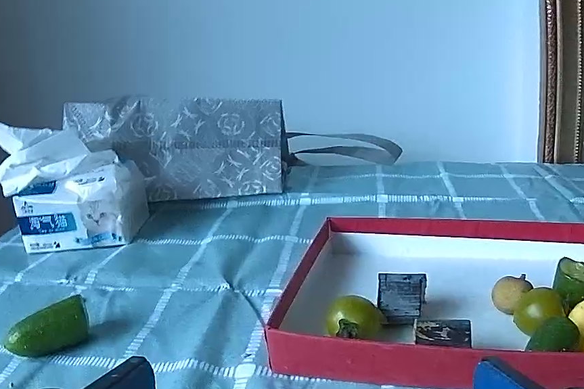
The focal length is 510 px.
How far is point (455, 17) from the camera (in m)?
0.769
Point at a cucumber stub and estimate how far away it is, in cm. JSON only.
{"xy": [55, 328], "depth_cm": 32.6}
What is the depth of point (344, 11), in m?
0.789
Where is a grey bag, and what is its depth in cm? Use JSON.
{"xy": [194, 148], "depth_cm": 60.5}
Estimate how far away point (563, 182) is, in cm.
63.1
